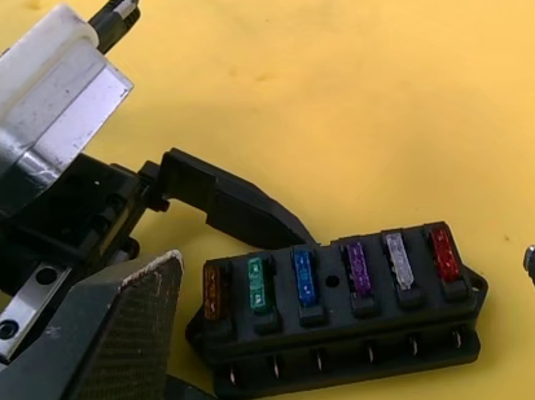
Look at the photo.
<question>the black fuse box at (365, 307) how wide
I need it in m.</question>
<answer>about 0.048 m</answer>
